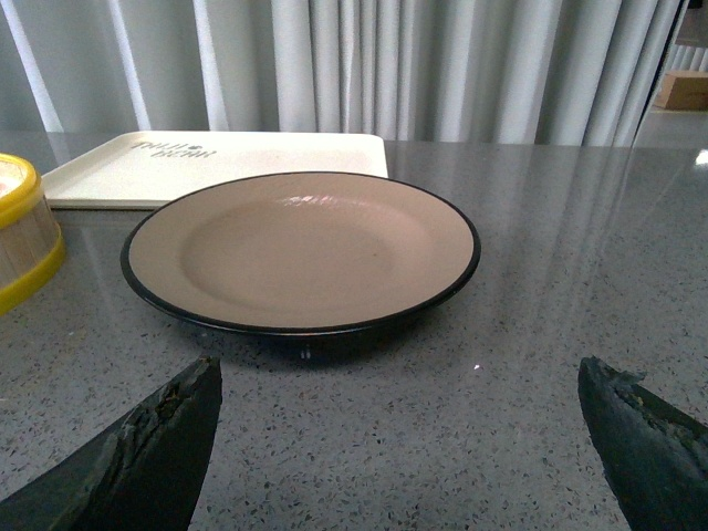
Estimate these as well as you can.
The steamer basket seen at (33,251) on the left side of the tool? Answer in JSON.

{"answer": true}

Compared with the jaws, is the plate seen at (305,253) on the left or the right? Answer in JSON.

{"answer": "left"}

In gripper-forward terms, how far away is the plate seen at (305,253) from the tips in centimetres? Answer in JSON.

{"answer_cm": 21.3}

